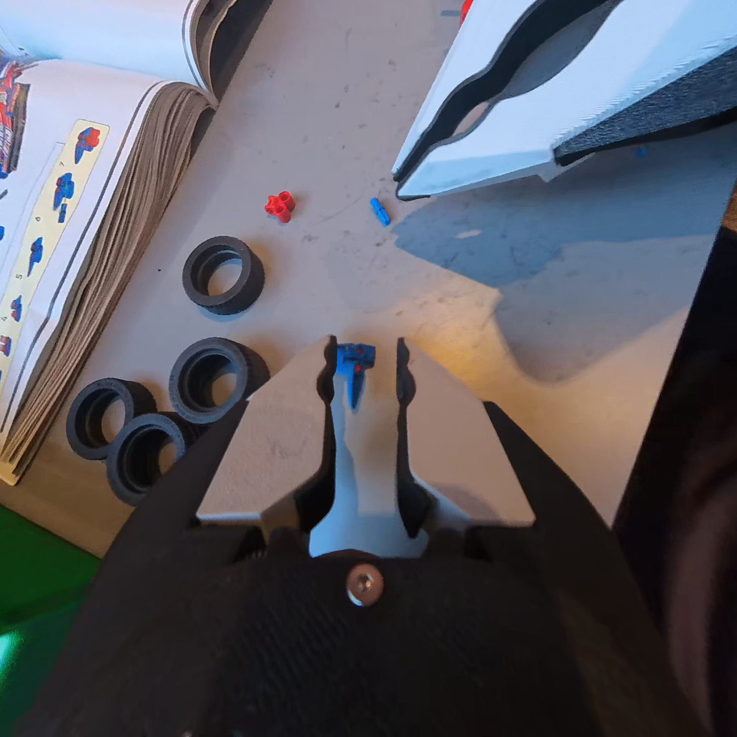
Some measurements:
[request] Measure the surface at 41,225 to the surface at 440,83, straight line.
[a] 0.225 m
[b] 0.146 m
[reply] a
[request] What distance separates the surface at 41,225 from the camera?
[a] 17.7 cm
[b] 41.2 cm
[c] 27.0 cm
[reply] a
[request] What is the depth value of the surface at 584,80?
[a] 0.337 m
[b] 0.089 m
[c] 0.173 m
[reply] b
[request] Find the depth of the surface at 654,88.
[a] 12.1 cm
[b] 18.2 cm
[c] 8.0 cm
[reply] c
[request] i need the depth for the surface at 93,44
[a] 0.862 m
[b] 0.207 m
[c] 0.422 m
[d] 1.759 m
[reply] b
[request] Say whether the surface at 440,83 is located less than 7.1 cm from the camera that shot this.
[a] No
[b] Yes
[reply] a
